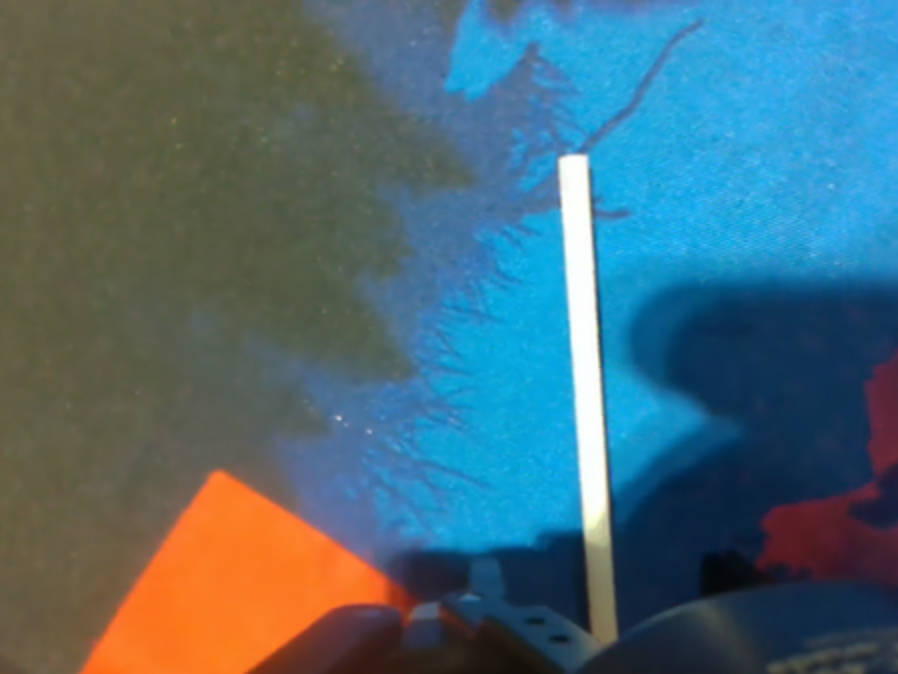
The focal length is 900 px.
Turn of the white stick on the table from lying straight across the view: 86°
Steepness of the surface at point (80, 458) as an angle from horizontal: 0°
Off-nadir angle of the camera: 2°
